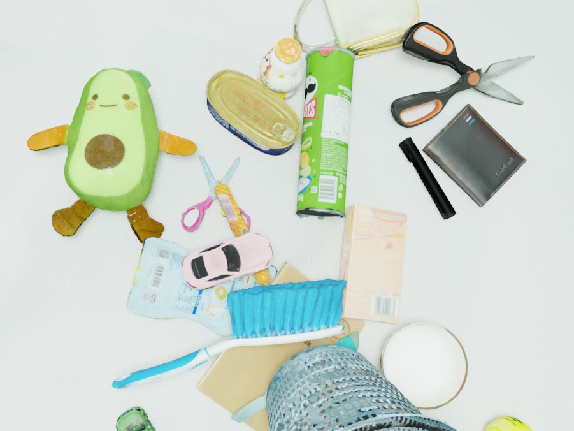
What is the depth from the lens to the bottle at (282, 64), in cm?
81.5
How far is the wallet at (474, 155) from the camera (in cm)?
85.7
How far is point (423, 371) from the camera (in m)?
0.76
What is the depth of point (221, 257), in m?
0.75
